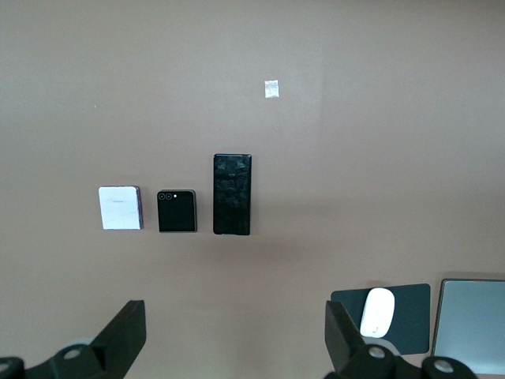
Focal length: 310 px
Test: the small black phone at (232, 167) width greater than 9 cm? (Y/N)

N

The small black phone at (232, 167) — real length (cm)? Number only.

15

